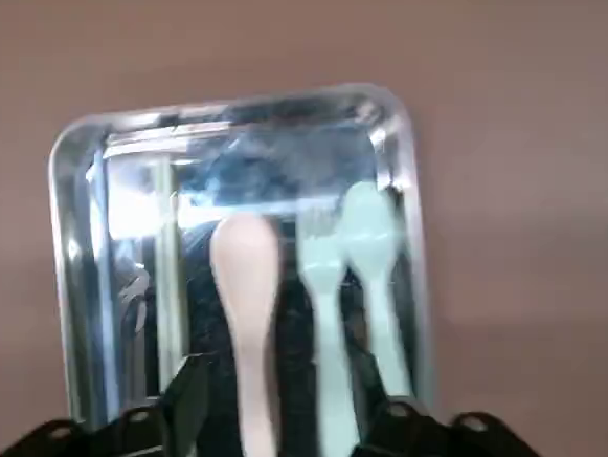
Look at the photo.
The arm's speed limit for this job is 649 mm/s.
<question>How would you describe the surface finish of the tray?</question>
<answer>It is smooth and reflective, with bright glare on it.</answer>
<question>Which one is more in the foreground, the spot near (164,276) or pixel (455,455)?</question>
<answer>pixel (455,455)</answer>
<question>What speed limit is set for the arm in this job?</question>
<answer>The arm's speed limit is 649 mm/s.</answer>
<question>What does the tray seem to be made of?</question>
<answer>Shiny metal</answer>
<question>how far pixel (508,200) from the spot near (164,276)</question>
<answer>8.2 inches</answer>
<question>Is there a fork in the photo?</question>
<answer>Yes, there is a fork in the photo.</answer>
<question>How far is pixel (570,101) from the spoons near (247,286)?</question>
<answer>8.5 inches</answer>
